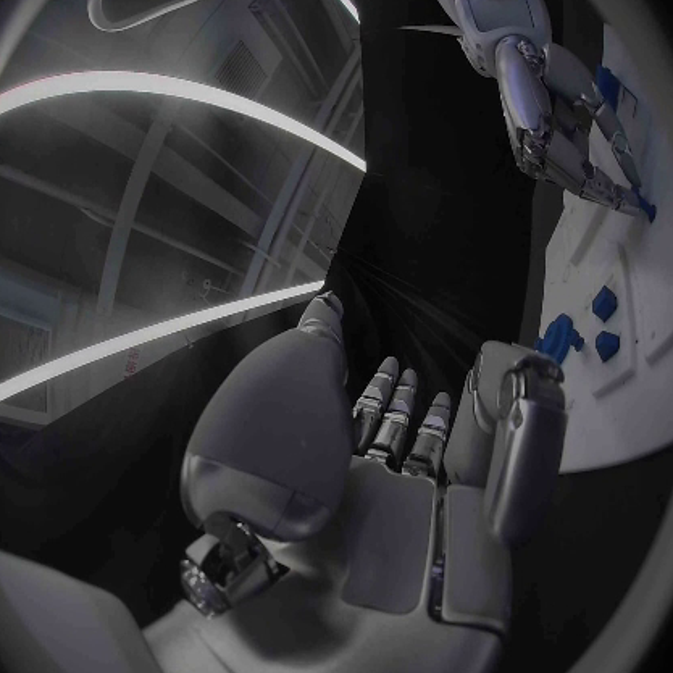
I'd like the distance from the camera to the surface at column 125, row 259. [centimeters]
Depth: 136.3 centimeters.
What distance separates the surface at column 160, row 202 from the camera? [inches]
About 56.6 inches from the camera.
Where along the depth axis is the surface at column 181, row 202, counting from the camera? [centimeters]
160.7 centimeters from the camera.
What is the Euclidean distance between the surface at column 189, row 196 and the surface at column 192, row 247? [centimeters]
About 43.0 centimeters.
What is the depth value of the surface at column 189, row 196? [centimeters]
I'd say 164.7 centimeters.
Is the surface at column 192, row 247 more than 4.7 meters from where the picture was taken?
No
